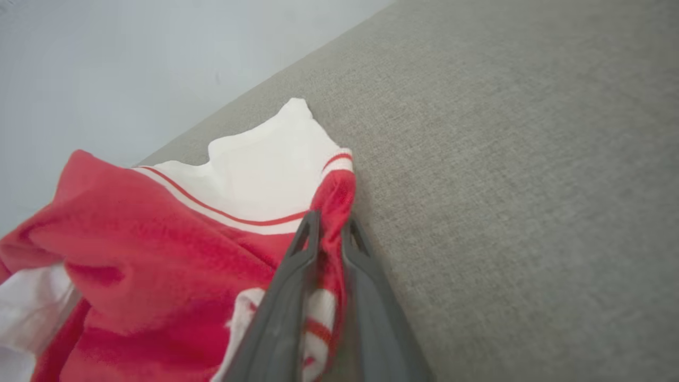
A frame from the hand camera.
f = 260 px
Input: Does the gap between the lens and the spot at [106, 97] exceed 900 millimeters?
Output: nope
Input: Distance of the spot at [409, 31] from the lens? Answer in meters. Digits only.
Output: 0.210
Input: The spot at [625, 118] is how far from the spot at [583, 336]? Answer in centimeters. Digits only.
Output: 8.5
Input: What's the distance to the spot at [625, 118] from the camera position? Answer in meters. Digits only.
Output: 0.095
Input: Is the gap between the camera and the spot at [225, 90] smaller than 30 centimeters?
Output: nope
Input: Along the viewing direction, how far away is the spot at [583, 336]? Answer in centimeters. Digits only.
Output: 6.7
